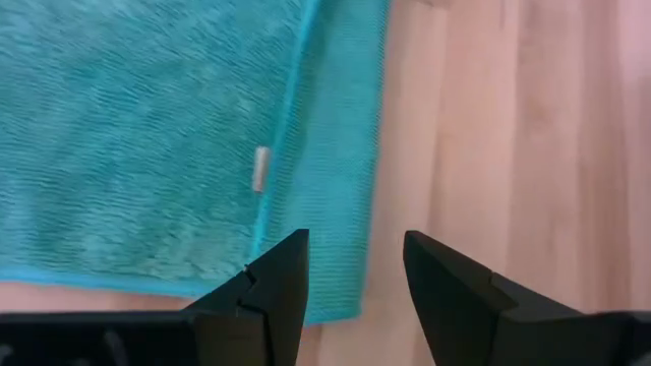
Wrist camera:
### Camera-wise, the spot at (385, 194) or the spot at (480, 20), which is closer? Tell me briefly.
Looks like the spot at (385, 194).

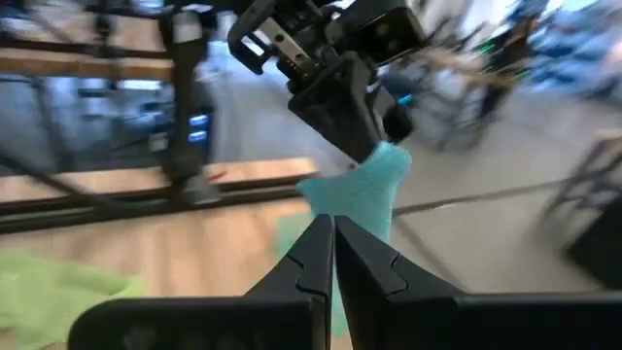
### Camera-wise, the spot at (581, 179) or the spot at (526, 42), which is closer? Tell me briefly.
Looks like the spot at (581, 179).

